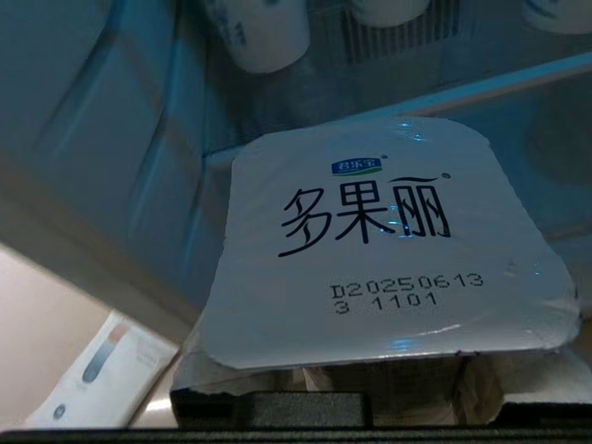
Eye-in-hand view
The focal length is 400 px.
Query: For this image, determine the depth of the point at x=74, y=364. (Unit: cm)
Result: I'd estimate 41.9 cm.
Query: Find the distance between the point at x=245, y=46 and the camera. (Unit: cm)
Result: About 24.9 cm from the camera.
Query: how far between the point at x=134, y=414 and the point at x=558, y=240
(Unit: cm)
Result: It's about 39.9 cm.
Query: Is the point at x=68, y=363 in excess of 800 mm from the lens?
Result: Nope
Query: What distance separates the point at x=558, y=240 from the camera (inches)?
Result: I'd estimate 11.9 in.
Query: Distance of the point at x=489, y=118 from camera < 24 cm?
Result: Nope
